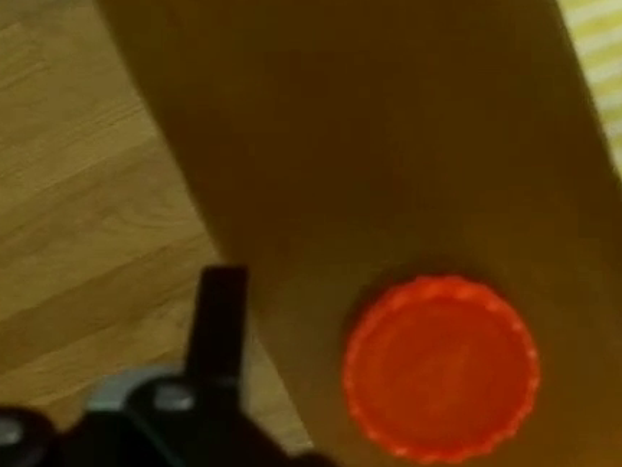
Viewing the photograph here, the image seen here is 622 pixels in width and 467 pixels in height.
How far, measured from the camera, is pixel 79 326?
45.84 inches

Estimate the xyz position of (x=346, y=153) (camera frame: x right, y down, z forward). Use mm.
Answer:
(5, -13, 166)

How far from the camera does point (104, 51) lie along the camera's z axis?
1.046 metres

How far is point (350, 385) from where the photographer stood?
17.3 centimetres

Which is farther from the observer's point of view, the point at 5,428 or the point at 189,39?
the point at 189,39

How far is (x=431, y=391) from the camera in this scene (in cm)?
17.3

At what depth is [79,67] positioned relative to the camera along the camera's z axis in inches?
41.45

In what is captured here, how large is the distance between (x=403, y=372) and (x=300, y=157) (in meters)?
0.039

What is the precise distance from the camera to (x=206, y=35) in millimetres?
159

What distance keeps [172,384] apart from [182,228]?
1003mm

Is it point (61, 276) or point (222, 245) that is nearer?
point (222, 245)

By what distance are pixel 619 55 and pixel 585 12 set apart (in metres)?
0.015

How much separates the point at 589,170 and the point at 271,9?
5.6 cm

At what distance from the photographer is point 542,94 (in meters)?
0.163

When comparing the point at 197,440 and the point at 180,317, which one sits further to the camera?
the point at 180,317

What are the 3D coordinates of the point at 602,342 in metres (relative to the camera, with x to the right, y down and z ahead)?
(0.048, 0.018, 0.178)

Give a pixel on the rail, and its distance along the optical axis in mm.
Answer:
(350, 33), 159 mm

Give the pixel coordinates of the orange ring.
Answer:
(442, 369)

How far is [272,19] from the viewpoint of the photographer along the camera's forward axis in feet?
0.518
